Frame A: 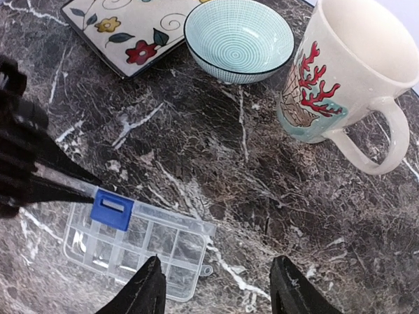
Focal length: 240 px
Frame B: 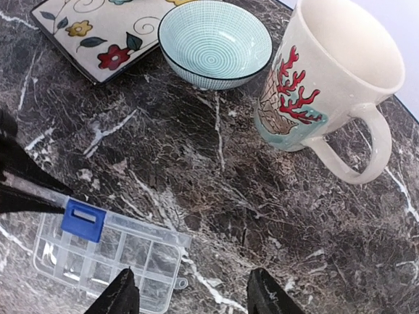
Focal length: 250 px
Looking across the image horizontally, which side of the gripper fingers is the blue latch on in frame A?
Left
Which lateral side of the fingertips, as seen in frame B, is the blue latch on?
Left
